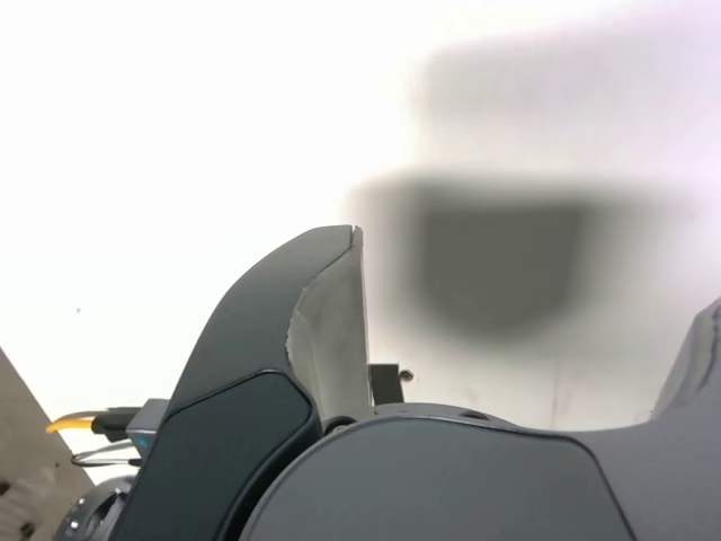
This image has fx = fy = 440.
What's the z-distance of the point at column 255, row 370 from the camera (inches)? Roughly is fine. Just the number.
3
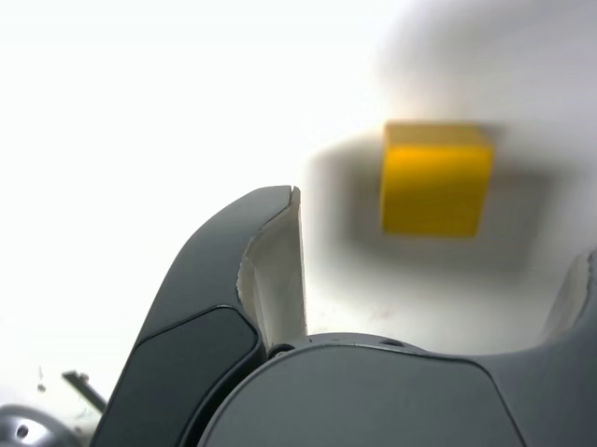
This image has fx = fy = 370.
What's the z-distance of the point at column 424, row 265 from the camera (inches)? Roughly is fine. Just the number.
8
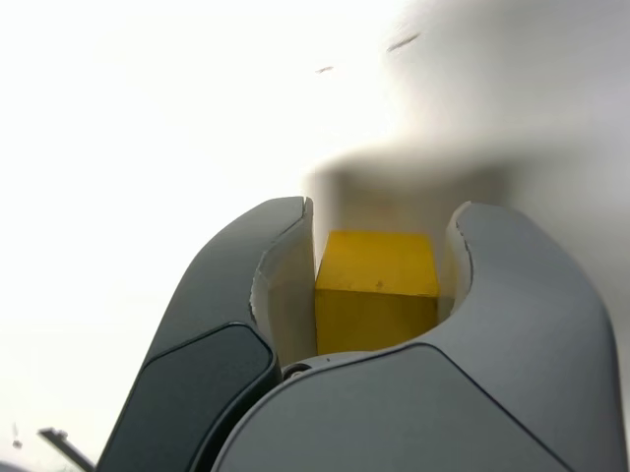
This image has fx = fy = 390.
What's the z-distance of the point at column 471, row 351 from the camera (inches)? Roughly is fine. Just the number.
2
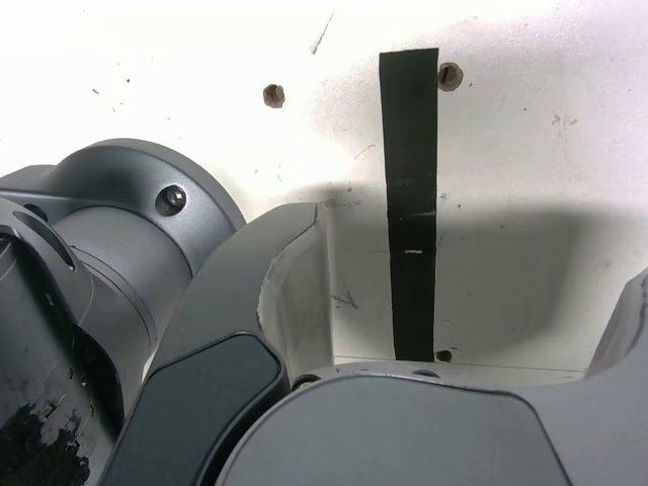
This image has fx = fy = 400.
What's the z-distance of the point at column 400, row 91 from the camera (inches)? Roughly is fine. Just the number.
6
